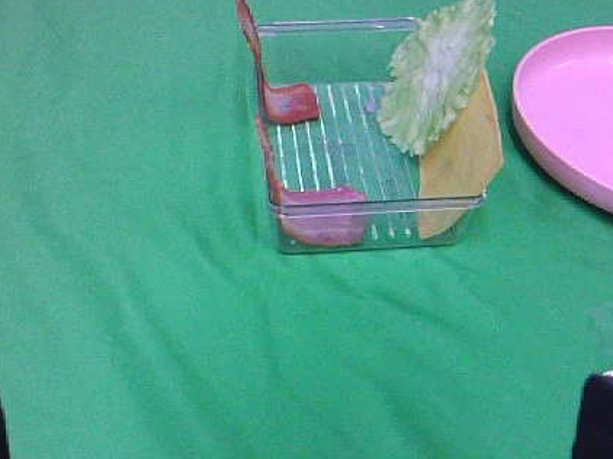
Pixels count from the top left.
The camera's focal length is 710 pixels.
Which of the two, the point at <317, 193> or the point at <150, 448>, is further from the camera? the point at <317, 193>
